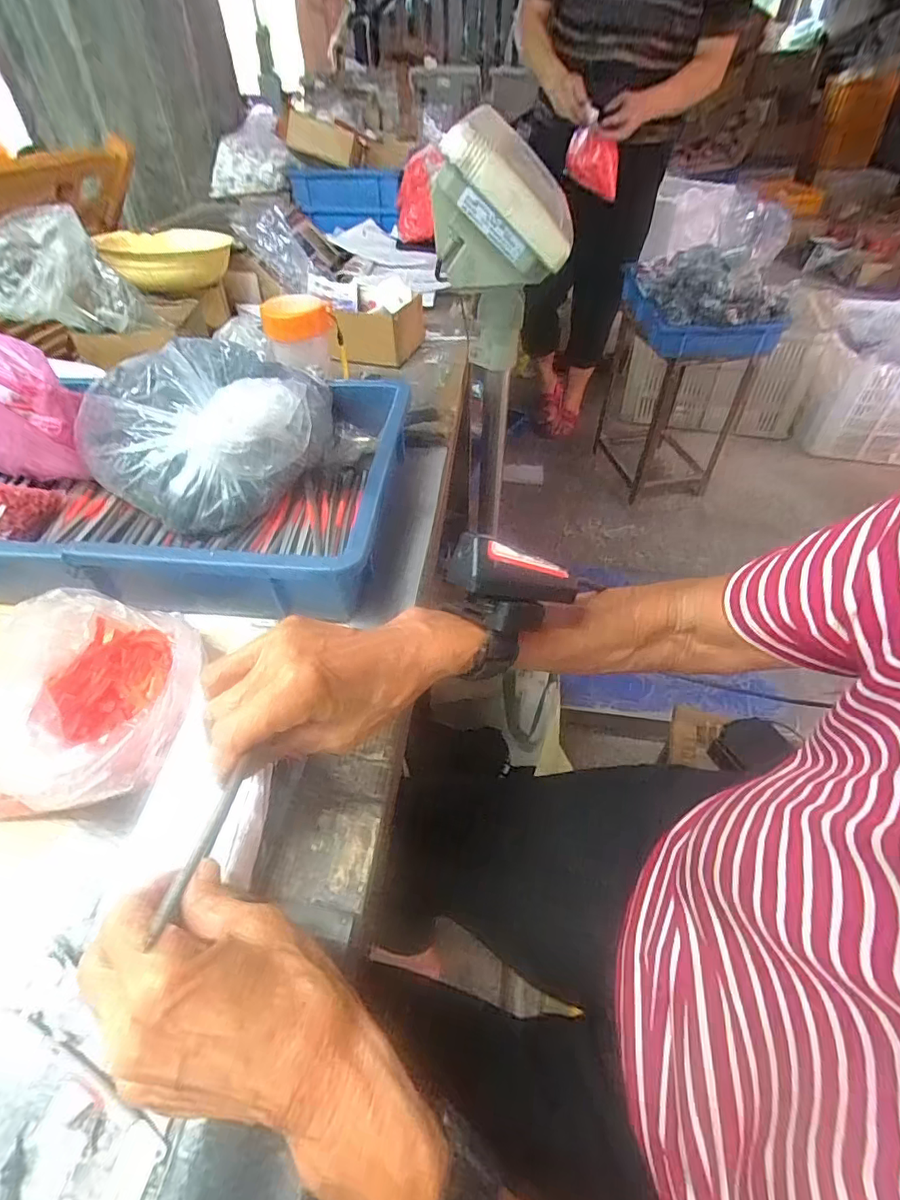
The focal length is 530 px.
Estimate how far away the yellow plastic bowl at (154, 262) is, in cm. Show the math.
Edges: (92, 241), (233, 241)
Real size ~ 22.2 cm
Apparent size = 233 - 92 = 141 px
Distance = focal length * real size / apparent size = 530 * 22.2 / 141 = 83.4 cm
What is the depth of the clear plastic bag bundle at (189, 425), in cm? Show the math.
Edges: (75, 436), (332, 436)
Real size ~ 20.7 cm
Apparent size = 332 - 75 = 257 px
Distance = focal length * real size / apparent size = 530 * 20.7 / 257 = 42.7 cm
